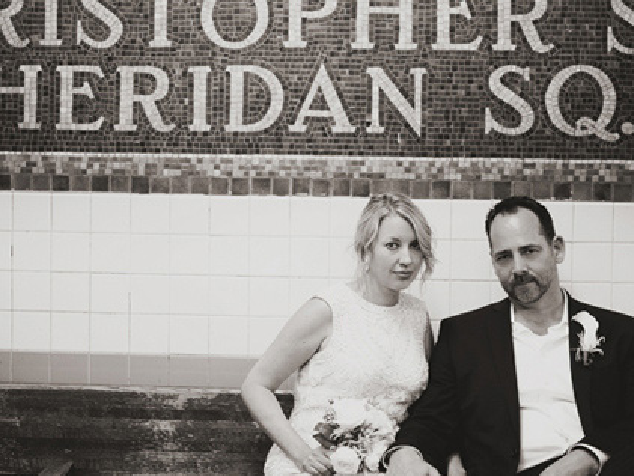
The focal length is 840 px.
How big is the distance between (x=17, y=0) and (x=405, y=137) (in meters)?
1.82

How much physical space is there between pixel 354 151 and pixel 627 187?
1.20 m

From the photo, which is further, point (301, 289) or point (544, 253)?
point (301, 289)

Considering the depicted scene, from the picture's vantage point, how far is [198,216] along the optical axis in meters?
3.69

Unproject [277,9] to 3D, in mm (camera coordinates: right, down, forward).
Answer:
(-172, -1000, 3623)

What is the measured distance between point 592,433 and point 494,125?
135 cm

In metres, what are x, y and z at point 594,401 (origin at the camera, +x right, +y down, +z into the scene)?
(0.99, 0.58, 3.07)

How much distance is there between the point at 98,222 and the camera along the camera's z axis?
3692 mm

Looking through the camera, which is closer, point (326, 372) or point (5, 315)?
point (326, 372)

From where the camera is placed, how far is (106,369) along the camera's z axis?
12.2ft

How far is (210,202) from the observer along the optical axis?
368 cm

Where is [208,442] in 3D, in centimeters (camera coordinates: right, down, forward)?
(-46, 85, 355)

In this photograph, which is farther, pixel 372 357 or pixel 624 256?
pixel 624 256

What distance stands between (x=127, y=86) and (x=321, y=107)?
0.86m

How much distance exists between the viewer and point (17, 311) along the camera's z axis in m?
3.72

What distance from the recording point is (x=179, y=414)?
356cm

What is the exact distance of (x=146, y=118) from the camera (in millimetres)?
3656

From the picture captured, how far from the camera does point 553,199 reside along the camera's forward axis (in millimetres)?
3679

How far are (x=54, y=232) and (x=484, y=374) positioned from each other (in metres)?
1.94

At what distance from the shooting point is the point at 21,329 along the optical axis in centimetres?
372

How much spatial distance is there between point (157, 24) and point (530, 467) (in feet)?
7.72
